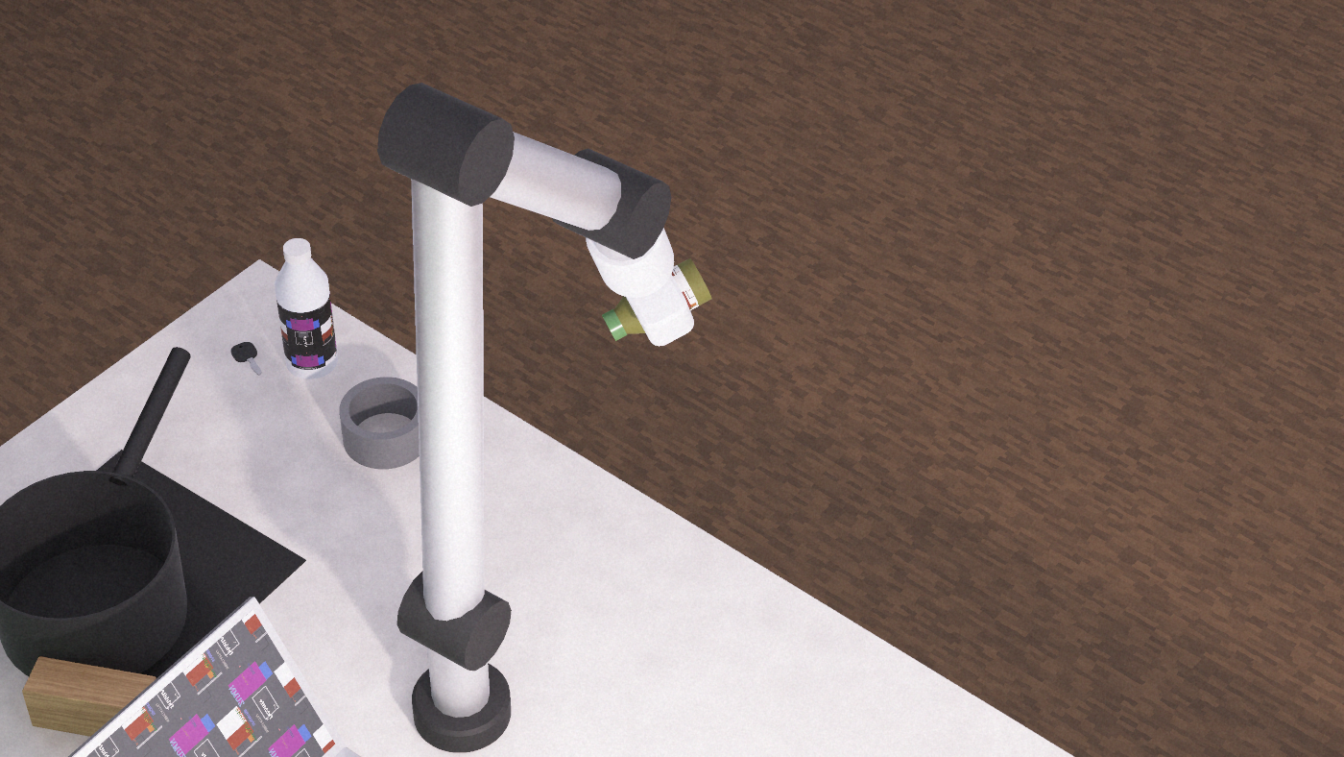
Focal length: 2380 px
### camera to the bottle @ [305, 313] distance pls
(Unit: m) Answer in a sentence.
The estimated depth of the bottle @ [305, 313] from the camera is 2.67 m.

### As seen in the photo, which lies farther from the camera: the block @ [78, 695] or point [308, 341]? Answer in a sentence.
Of the block @ [78, 695] and point [308, 341], the one with the larger depth is point [308, 341].

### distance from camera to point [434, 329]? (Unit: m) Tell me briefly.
The z-distance from the camera to point [434, 329] is 2.02 m.

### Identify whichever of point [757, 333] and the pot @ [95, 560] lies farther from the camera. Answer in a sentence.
Depth comparison of point [757, 333] and the pot @ [95, 560]: the farther is point [757, 333].

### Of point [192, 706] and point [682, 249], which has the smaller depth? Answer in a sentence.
In the depth comparison of point [192, 706] and point [682, 249], the closer one is point [192, 706].

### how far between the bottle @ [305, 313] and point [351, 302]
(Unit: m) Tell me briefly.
distance from the bottle @ [305, 313] to point [351, 302] is roughly 1.41 m

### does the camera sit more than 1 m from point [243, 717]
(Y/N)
Y

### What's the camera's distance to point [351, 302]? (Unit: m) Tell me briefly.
The camera depth at point [351, 302] is 4.07 m.

